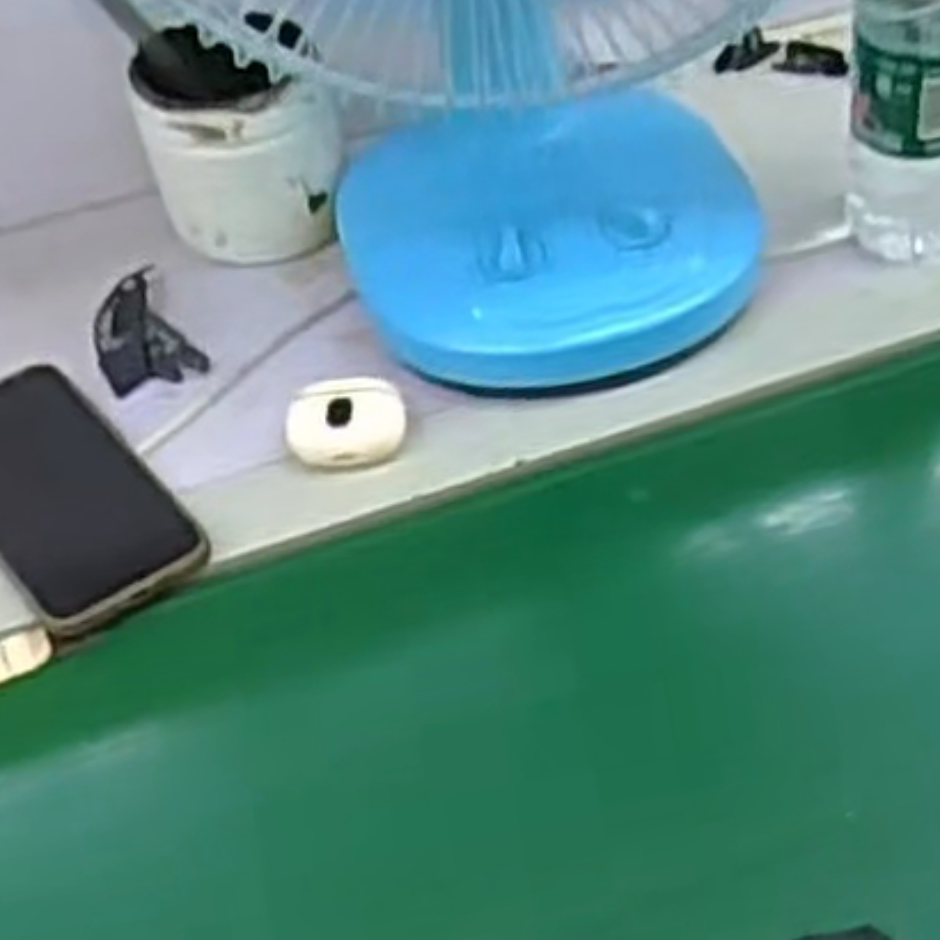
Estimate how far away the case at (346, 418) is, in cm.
71.6
